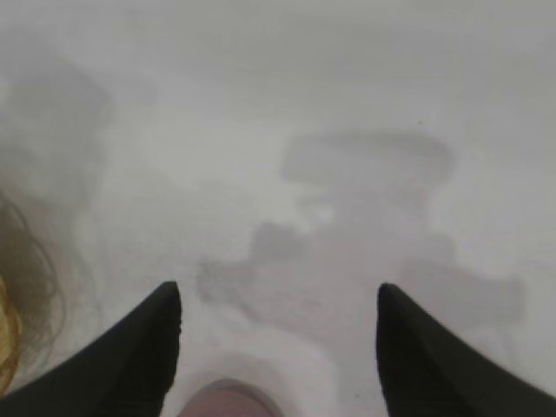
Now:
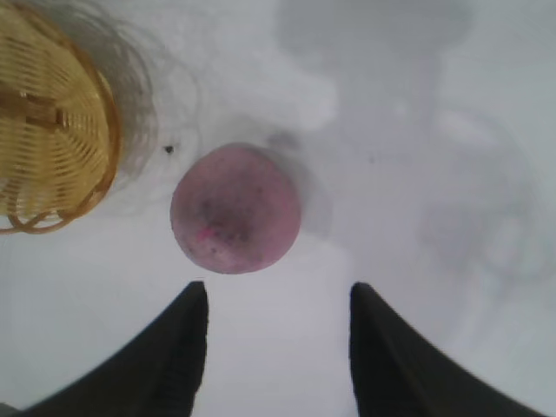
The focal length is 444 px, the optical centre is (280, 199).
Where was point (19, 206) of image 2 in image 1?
out of view
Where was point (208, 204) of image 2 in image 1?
out of view
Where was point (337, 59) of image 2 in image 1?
[317, 302]
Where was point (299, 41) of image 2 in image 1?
[282, 286]
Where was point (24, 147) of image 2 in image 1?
out of view
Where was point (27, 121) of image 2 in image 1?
out of view
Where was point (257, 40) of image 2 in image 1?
[245, 285]
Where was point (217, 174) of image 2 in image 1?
out of view
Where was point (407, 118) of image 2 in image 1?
hidden
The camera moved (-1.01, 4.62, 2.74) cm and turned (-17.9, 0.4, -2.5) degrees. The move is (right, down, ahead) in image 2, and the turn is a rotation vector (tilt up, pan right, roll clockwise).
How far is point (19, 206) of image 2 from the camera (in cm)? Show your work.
Match in image 1: out of view, so can't triangulate
Estimated depth ≈ 23.4 cm
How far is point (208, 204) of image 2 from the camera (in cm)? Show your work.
Match in image 1: out of view, so can't triangulate
Estimated depth ≈ 19.1 cm
